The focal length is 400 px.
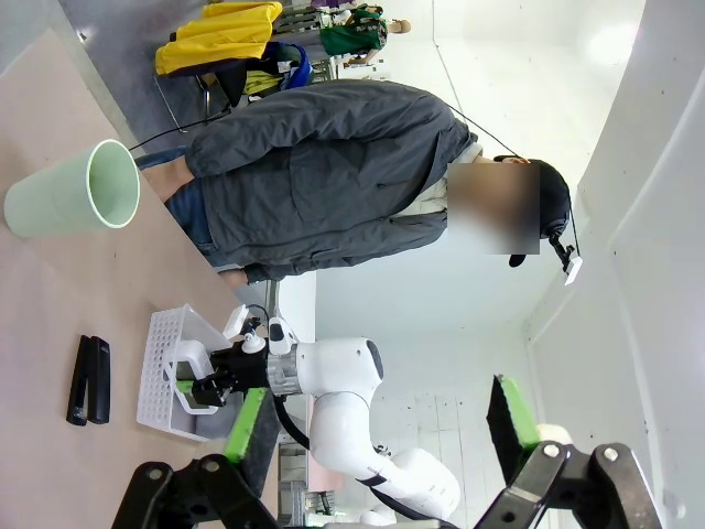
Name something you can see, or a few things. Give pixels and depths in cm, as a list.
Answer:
- cup (72, 193): 29.8 cm

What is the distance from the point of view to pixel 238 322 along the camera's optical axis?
603 millimetres

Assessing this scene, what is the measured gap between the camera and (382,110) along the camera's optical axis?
776 mm

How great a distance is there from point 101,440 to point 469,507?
335.2 centimetres

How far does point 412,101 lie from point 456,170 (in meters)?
0.189

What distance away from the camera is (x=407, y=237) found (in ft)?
3.161

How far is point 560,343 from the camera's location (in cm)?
273.2

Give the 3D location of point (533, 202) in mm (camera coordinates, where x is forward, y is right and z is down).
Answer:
(809, 397, -152)

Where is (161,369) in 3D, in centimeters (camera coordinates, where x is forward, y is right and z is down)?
(57.0, -30.4, 15.6)

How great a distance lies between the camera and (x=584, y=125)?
315.2 cm

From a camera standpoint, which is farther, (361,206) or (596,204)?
(596,204)

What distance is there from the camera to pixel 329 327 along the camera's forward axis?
138.64 inches

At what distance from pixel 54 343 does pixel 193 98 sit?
2.389 m

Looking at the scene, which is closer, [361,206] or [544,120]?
[361,206]

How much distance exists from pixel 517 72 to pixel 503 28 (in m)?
0.534

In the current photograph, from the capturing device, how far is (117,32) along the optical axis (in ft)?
4.876

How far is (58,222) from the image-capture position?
0.318 meters

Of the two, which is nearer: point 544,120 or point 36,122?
point 36,122
